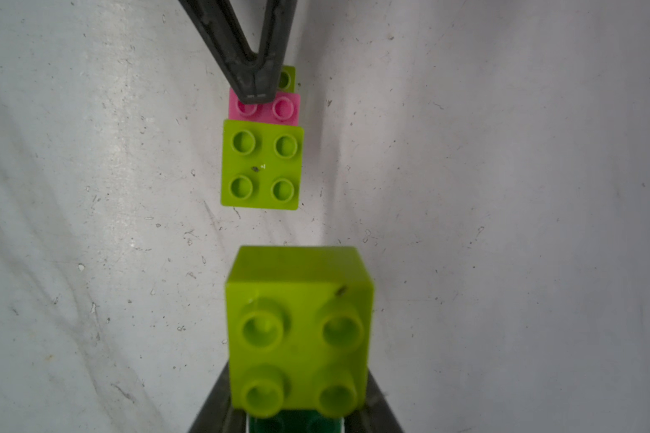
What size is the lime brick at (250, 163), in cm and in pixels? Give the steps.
True size ≈ 3.2 cm
Edges: (222, 162), (301, 167)
Size in pixels = sqrt((301 - 222)^2 + (167 - 162)^2) = 79 px
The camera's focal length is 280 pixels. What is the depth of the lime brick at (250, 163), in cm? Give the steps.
Depth = focal length * true size / size in pixels = 280 * 3.2 / 79 = 11.3 cm
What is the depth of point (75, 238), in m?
0.162
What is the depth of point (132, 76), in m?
0.150
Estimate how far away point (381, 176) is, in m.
0.182
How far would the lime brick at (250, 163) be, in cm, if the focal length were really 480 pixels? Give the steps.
Depth = focal length * true size / size in pixels = 480 * 3.2 / 79 = 19.4 cm
